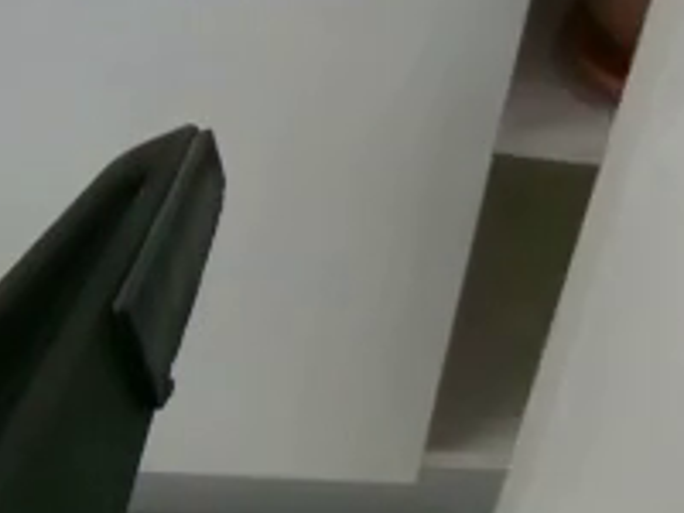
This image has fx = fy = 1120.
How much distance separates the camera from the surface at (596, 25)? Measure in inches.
28.6 inches.

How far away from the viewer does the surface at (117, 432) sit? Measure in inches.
4.3 inches.

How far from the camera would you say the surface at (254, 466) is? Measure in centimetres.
80.1 centimetres.

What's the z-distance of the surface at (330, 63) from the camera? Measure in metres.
0.614 metres.

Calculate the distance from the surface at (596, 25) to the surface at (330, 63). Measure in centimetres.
21.2 centimetres.

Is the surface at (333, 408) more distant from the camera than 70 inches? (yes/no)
No.

